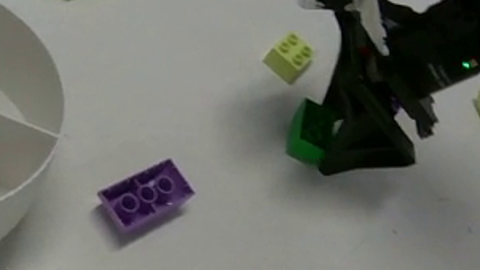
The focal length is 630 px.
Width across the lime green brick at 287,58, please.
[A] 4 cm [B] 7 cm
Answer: [A]
